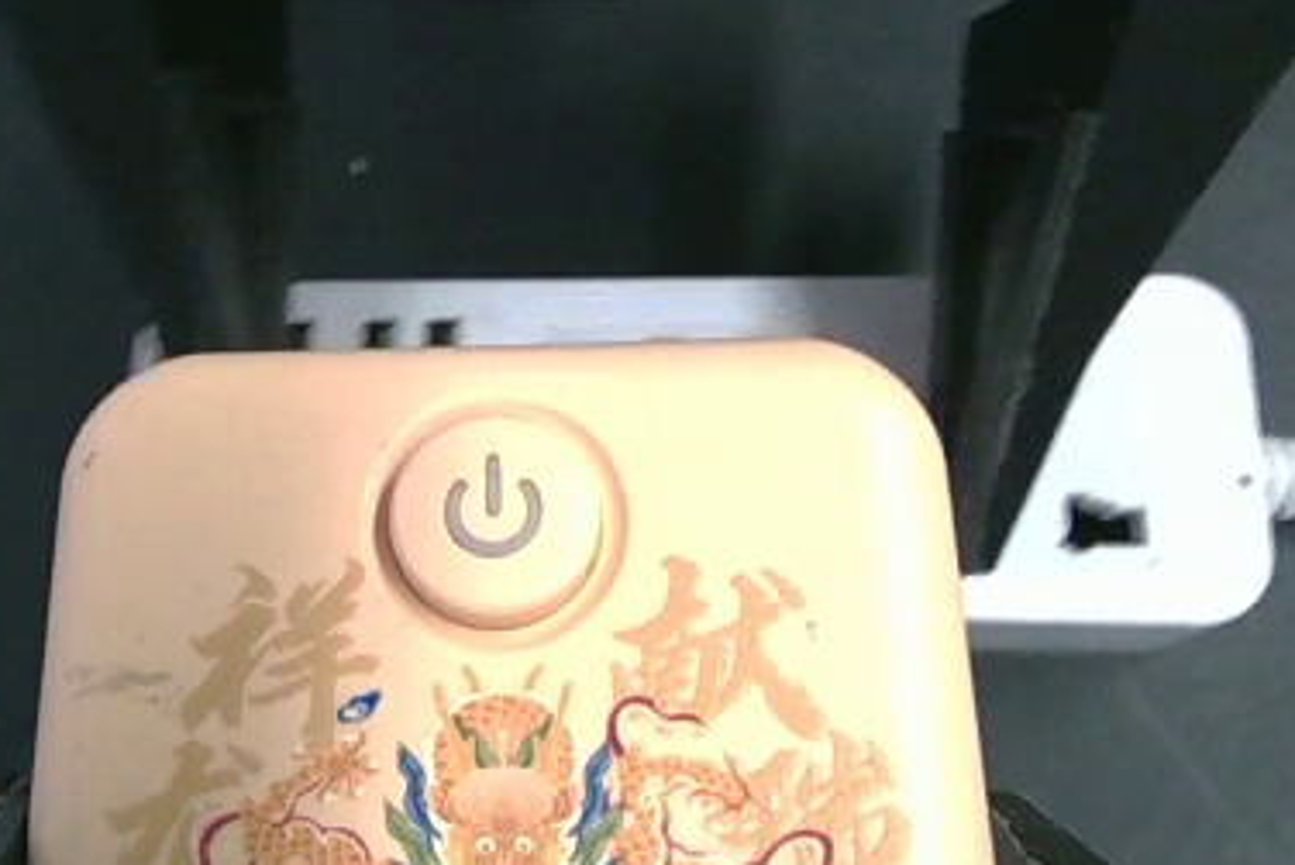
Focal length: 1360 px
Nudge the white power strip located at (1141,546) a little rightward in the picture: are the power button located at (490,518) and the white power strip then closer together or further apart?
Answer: further apart
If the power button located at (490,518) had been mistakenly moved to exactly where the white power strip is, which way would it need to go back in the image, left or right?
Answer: left
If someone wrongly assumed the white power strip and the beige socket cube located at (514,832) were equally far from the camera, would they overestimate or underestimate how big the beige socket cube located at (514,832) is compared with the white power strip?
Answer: overestimate
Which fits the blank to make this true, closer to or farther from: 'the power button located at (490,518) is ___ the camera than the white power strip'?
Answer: closer to
